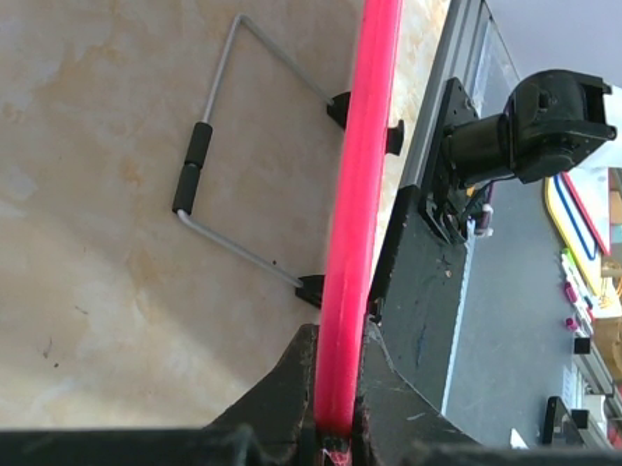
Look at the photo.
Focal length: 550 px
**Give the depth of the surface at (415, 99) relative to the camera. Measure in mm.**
549

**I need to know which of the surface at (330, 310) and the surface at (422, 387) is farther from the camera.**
surface at (422, 387)

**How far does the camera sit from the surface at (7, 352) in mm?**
217

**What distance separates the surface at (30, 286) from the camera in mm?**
228

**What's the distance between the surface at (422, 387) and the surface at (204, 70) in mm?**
308

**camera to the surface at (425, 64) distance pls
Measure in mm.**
581

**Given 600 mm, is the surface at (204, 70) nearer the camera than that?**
yes

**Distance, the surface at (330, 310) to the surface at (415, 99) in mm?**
500

